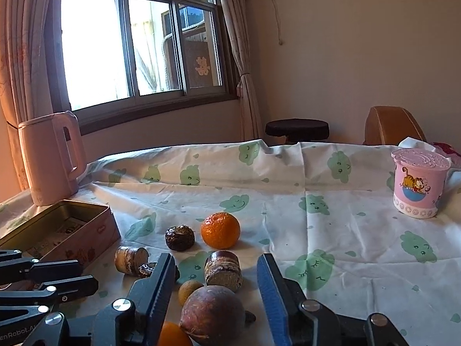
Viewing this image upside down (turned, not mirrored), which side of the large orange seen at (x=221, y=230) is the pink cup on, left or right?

Left

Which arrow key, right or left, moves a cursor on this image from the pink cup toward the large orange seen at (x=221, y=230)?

Left

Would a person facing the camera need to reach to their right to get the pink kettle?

Yes

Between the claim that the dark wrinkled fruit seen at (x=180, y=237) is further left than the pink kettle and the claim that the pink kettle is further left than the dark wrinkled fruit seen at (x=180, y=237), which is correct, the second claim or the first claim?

The second claim

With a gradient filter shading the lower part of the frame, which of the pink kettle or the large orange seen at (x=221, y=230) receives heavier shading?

The large orange

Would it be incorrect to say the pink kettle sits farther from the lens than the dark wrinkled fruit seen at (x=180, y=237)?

No

